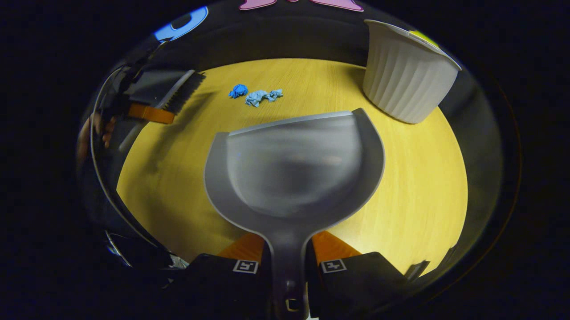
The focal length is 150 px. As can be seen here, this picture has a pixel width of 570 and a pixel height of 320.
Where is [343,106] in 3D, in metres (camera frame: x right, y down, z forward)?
(0.118, -0.134, 0.253)

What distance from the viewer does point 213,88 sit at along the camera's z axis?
34.2 centimetres

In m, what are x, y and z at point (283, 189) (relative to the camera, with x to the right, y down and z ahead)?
(-0.002, 0.032, 0.153)

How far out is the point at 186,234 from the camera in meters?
0.169

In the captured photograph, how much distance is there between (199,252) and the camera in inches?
6.08

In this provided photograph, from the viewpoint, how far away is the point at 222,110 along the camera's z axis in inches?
11.07

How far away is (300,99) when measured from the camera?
0.883 feet

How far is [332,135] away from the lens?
15.5cm

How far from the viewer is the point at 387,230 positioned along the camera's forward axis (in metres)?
0.147

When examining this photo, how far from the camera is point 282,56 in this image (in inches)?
15.39

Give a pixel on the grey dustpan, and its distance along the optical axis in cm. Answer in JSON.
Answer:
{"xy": [294, 169], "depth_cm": 15.8}

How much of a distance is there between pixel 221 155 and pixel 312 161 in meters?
0.110

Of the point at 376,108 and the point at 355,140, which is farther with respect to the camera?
the point at 376,108

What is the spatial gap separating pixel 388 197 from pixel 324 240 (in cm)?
14.4

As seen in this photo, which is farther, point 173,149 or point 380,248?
point 173,149

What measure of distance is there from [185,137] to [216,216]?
218 mm

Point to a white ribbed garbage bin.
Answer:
(407,73)

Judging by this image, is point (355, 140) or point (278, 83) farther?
point (278, 83)

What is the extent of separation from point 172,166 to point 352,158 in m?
0.325
